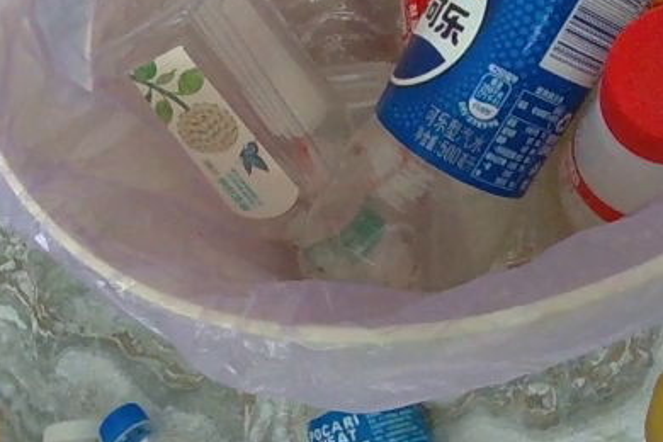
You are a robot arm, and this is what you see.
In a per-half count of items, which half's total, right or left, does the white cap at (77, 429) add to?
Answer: Left.
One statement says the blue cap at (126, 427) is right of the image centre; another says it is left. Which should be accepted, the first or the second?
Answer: The second.
